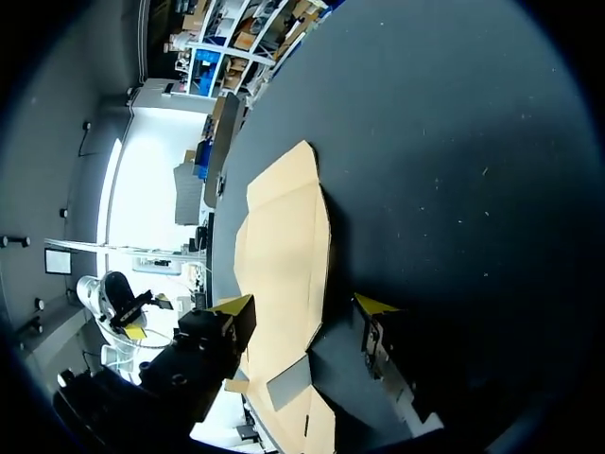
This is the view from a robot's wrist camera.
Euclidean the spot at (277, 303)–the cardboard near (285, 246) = 2.4 in
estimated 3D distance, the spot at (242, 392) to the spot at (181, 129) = 149.5 in
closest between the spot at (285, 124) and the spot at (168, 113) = the spot at (285, 124)
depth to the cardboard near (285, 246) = 7.6 in
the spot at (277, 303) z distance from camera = 7.8 in
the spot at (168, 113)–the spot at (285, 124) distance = 147.6 in
